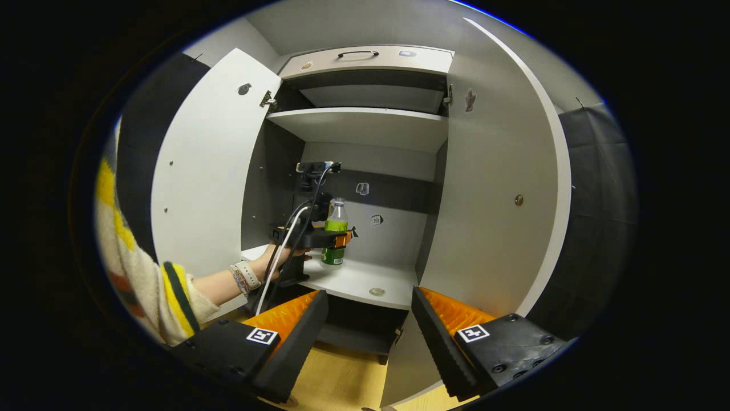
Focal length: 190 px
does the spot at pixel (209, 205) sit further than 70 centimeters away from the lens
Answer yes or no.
no
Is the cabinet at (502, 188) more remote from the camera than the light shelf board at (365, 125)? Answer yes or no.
no
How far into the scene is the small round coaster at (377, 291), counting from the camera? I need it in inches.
The camera is 14.5 inches from the small round coaster at (377, 291).
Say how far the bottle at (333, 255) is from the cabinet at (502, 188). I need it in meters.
Roughly 0.426 meters.
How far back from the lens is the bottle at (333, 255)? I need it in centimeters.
About 46.0 centimeters.
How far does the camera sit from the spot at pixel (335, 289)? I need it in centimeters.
Estimated at 35.3 centimeters.
